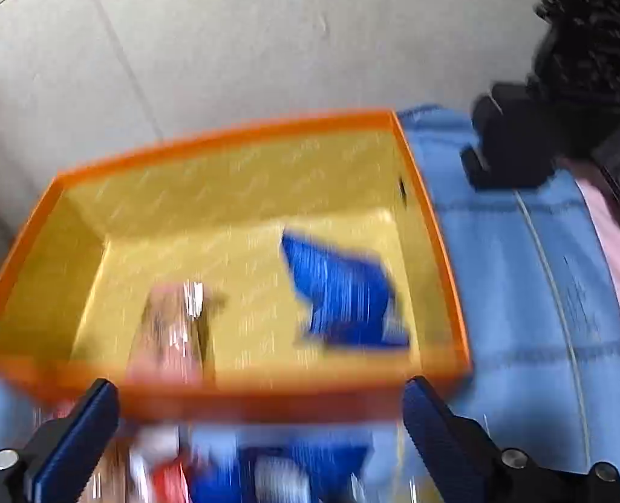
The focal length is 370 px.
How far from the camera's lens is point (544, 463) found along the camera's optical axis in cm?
19.8

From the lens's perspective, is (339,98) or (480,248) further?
(339,98)

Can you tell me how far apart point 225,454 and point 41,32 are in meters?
0.508

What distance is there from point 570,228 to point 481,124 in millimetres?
142

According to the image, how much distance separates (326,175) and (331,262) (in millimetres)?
99

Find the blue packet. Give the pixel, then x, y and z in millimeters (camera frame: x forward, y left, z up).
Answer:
[343,298], at (251, -23, -32)

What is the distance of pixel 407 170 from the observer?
0.268 meters

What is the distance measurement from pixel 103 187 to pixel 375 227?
27.3cm

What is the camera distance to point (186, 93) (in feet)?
1.318

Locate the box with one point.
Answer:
(224,147)

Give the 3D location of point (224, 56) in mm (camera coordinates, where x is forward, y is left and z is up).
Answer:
(366, 88, 218)

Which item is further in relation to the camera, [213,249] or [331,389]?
[213,249]

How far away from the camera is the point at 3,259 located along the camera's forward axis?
679 mm

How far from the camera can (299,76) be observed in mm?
385

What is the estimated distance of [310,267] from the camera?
0.883 feet

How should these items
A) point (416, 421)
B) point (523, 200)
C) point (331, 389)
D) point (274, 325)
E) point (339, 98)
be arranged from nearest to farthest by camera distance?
point (416, 421) → point (331, 389) → point (274, 325) → point (523, 200) → point (339, 98)

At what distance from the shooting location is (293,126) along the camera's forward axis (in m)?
0.295

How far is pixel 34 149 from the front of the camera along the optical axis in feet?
1.484

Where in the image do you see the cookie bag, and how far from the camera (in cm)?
(172, 328), 30.0 cm

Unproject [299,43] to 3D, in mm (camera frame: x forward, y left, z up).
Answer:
(353, 5, 221)
